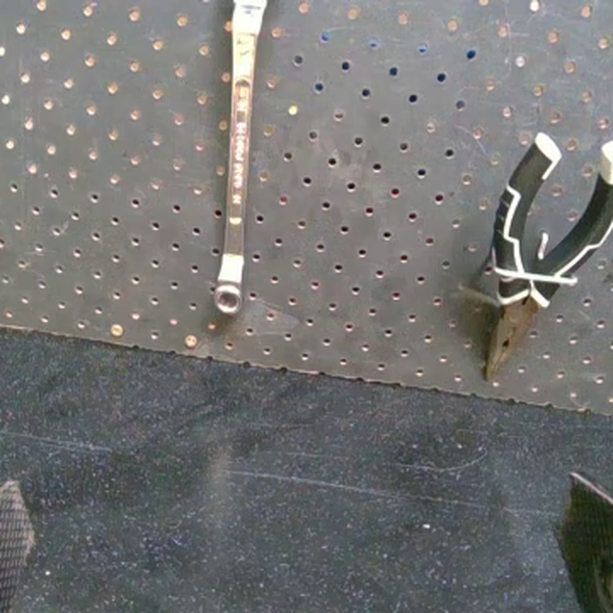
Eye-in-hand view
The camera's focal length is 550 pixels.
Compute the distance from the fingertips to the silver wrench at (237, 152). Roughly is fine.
about 251 mm

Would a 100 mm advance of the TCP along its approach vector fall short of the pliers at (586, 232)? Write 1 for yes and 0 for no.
1

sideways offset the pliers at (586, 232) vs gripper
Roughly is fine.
right: 142 mm

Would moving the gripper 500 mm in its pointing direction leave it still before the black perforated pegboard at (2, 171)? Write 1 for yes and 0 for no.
0

